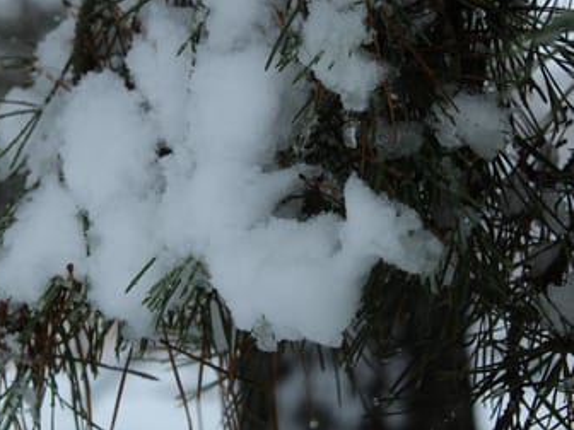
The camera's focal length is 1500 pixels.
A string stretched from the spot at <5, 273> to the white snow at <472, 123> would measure 0.369 metres.
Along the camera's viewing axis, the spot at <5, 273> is 1.145 metres out.
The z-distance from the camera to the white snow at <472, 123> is 1.010 metres.
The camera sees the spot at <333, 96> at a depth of 1.024 metres.
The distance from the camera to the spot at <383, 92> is 1.005 metres.
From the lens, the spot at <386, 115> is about 1.021 metres away.
